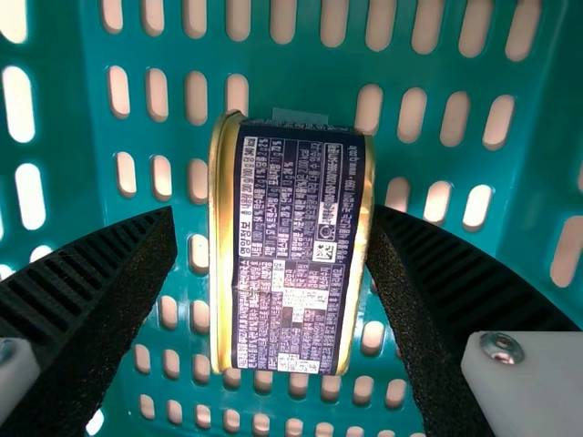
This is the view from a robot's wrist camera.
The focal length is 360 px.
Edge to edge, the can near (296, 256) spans 5.3 cm.
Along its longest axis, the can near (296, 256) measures 9.1 cm.
